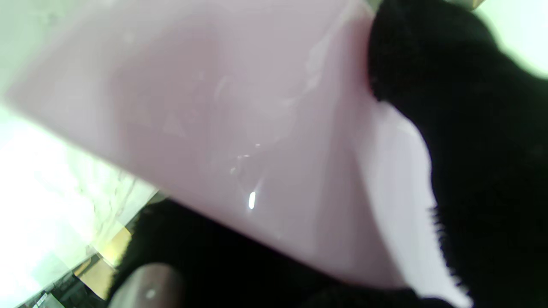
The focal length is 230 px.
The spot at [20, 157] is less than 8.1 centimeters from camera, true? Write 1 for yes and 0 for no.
0
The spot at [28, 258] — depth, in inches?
13.3 inches.
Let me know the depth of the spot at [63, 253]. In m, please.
0.442 meters.
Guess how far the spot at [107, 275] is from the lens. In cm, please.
68.6 centimeters.
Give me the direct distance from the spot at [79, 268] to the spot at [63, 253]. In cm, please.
35.2 centimeters.
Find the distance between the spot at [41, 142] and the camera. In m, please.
0.176 meters.
